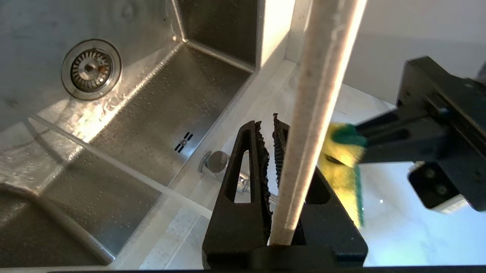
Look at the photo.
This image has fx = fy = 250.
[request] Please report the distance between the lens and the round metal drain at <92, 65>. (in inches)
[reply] 17.2 in.
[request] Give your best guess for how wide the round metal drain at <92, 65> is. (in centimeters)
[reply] 11.4 cm.
